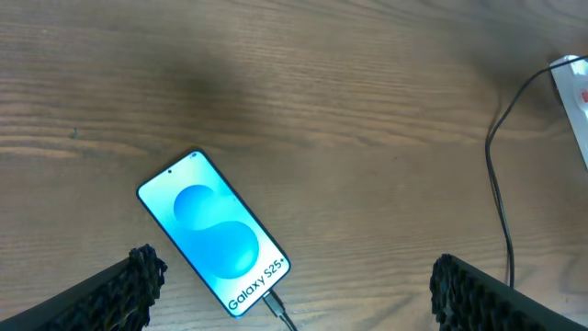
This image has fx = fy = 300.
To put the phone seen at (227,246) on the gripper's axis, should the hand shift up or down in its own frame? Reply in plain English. For pointing at the phone seen at (227,246), the required vertical shift in the end effector's frame is down.
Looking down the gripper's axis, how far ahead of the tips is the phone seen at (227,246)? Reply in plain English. Along where the gripper points, the separation between its tips and the phone seen at (227,246) is 0.154 m.
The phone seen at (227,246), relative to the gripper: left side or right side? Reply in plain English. Relative to the end effector, the phone seen at (227,246) falls on the left.
